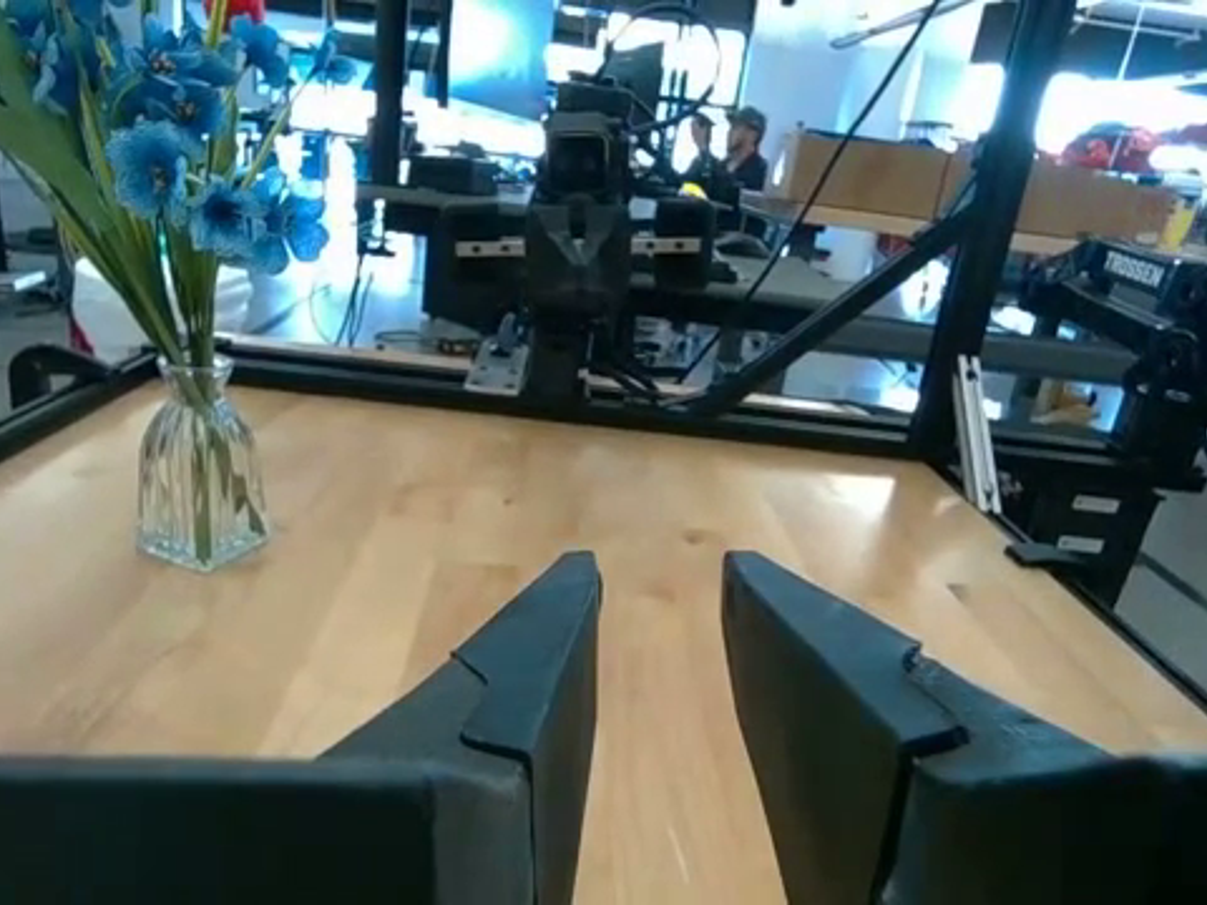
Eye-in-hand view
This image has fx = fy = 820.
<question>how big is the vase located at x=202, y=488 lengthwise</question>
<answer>Roughly 4.5 in.</answer>
